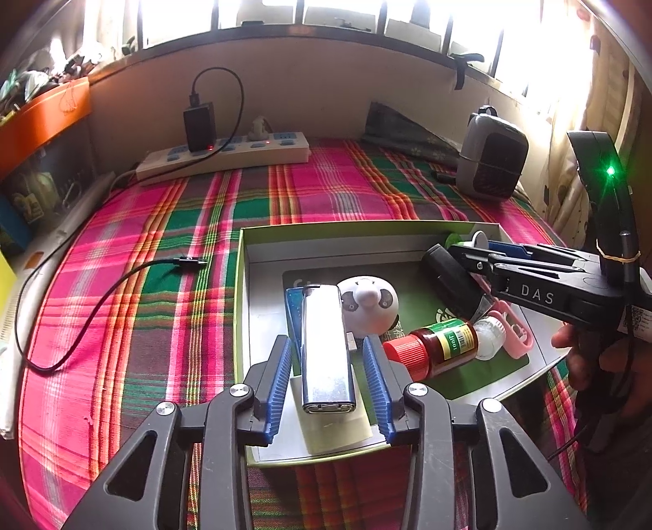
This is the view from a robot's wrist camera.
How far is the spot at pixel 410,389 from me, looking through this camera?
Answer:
Around 3.0 in.
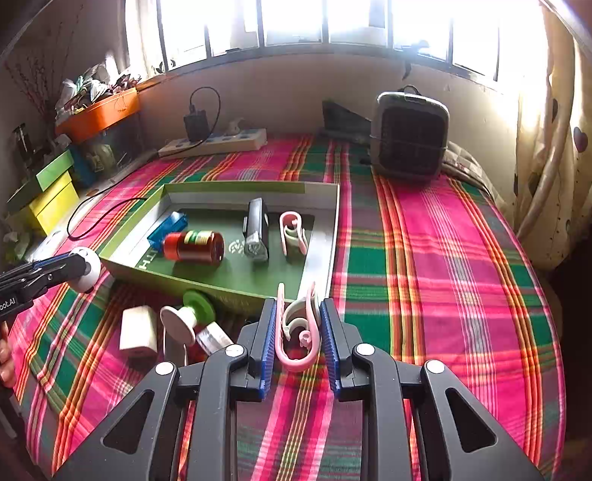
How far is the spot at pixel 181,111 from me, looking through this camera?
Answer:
Around 19.6 in.
